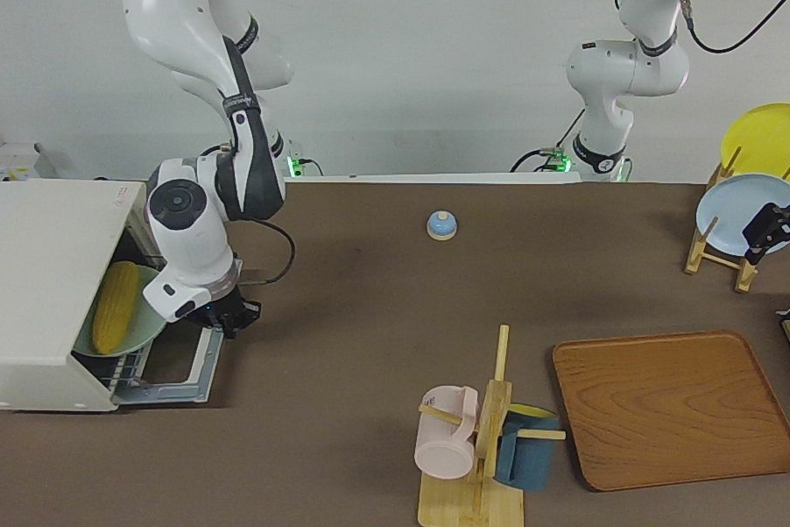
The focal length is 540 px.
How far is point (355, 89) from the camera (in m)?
1.740
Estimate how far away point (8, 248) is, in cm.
84.9
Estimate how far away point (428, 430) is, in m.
0.700
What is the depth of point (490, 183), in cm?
125.0
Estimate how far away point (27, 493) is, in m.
0.834
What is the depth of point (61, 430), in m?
0.891
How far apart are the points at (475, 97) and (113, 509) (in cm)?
150.5
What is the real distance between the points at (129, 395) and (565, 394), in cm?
73.7
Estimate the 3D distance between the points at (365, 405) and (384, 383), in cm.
5.2
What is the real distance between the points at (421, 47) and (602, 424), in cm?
124.1
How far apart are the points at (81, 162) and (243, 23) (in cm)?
127.4
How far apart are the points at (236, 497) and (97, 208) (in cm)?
53.2
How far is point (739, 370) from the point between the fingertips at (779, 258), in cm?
29.8
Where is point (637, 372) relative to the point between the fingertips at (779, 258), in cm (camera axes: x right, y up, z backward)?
-11.8, -19.3, -20.9
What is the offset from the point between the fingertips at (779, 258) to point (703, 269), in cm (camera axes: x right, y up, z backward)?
7.3, -0.4, -34.8
